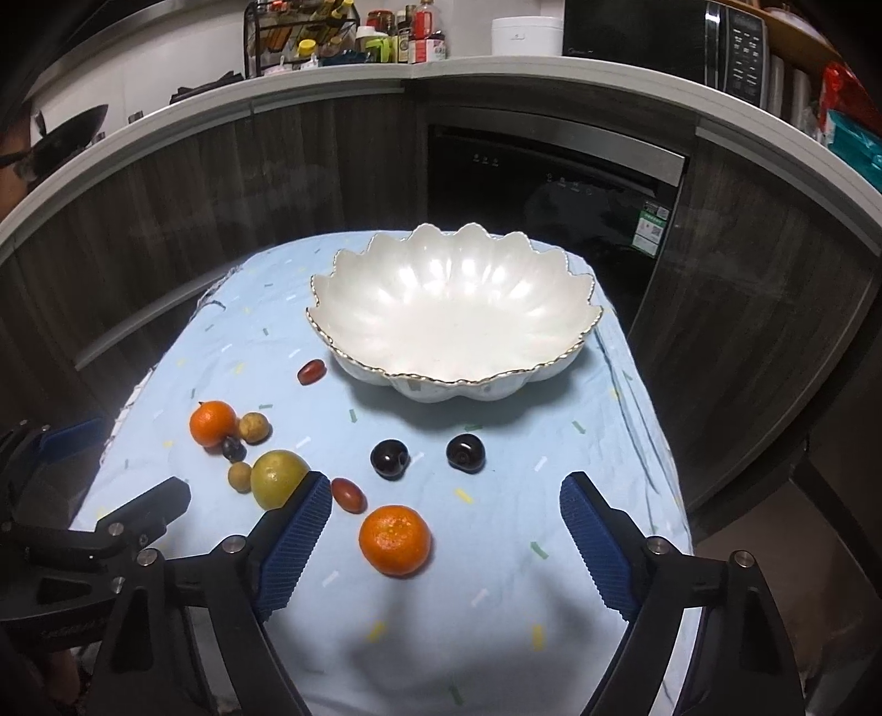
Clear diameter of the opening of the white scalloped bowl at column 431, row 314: 267 mm
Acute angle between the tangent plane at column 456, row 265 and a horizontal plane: 48°
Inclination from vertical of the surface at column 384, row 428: 90°
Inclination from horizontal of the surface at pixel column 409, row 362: 2°
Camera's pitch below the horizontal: 41°
